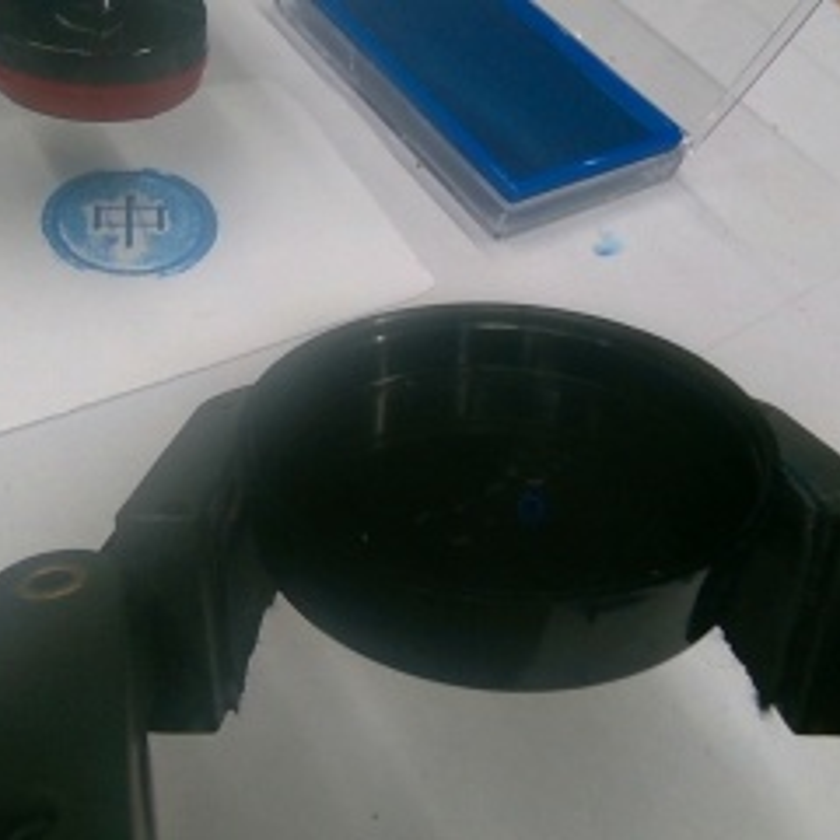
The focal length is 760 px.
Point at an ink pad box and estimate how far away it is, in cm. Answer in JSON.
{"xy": [547, 96], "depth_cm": 25.9}
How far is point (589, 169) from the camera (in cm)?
24.1
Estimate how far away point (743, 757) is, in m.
0.159
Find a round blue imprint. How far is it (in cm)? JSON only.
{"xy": [127, 218], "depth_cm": 20.6}
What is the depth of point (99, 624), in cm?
6.3
